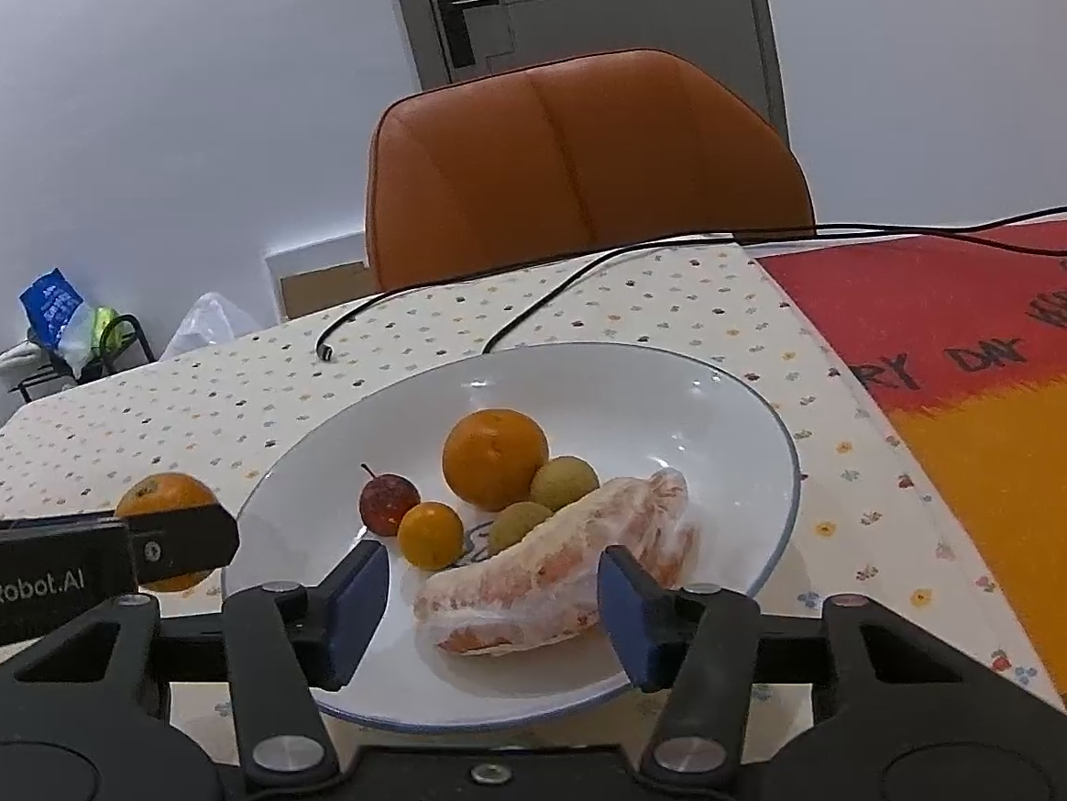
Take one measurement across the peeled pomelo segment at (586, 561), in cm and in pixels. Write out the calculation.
Actual size ≈ 9.7 cm
Edges: (433, 644), (688, 507)
Size in the image = sqrt((688 - 433)^2 + (644 - 507)^2) = 289 px
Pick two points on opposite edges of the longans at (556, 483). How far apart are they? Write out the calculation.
Actual size ≈ 2.5 cm
Edges: (530, 498), (590, 465)
Size in the image = sqrt((590 - 530)^2 + (498 - 465)^2) = 68 px
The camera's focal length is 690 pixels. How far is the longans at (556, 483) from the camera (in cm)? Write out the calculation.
Depth = focal length * actual size / size in the image = 690 * 2.5 / 68 = 25.4 cm
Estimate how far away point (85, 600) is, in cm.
11.4
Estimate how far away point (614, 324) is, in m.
0.42
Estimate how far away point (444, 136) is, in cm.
63.7
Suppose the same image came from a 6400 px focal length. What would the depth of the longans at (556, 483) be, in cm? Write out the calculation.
Depth = focal length * actual size / size in the image = 6400 * 2.5 / 68 = 235.3 cm
